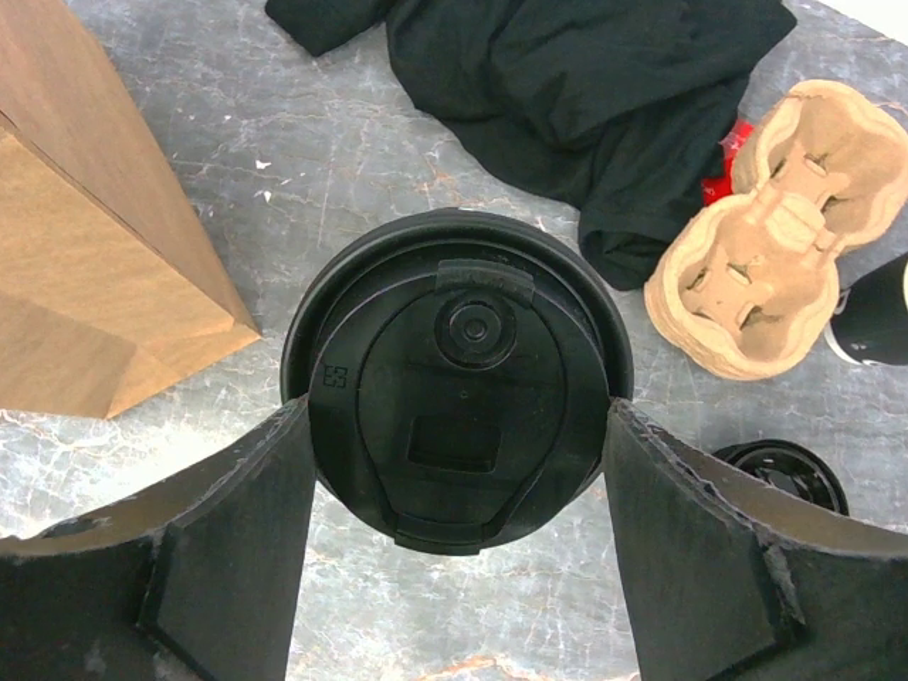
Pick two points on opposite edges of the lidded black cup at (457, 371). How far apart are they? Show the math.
Physical size ≈ 8.3 cm
Edges: (392, 223), (529, 534)
Apparent size = √((529 - 392)² + (534 - 223)²) = 340 px
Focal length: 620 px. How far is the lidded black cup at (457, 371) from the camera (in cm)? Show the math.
Distance = focal length · physical size / apparent size = 620 · 8.3 / 340 = 15.1 cm
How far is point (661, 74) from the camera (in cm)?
40.2
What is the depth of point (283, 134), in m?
0.461
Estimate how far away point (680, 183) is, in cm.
41.7
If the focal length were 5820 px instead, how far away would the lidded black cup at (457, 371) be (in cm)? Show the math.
Distance = focal length · physical size / apparent size = 5820 · 8.3 / 340 = 142.1 cm
